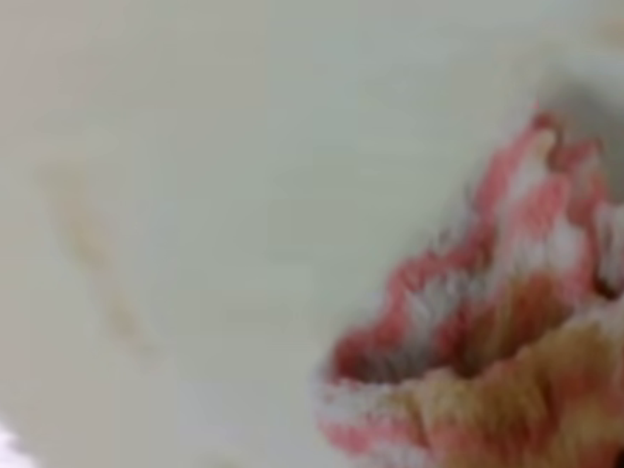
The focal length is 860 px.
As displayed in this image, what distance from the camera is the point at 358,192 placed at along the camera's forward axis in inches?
6.75

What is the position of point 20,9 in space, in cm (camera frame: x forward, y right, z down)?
(20.5, -6.6, -5.1)

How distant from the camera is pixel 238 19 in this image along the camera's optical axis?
0.184 meters

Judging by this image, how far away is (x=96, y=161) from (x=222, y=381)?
57 millimetres

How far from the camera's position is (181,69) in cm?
18.8

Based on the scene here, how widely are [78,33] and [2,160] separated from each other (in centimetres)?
3.4

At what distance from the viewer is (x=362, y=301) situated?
16.8 centimetres

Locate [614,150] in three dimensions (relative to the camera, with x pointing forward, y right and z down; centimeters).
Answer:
(15.3, 5.4, -1.5)

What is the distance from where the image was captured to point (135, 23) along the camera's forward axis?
19.4 cm

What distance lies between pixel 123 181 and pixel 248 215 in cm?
3.1

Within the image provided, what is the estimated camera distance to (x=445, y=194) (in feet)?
0.539

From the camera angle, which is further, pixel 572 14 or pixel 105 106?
pixel 105 106

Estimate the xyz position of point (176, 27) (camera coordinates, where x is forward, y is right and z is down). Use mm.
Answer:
(190, -29, -44)

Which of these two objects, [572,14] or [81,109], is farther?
[81,109]

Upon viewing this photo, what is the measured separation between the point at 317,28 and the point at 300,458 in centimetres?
8.7

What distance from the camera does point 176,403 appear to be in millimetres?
183

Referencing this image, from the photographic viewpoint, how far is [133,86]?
0.631 feet

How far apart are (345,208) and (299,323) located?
2.5 cm

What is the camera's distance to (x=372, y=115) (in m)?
0.172
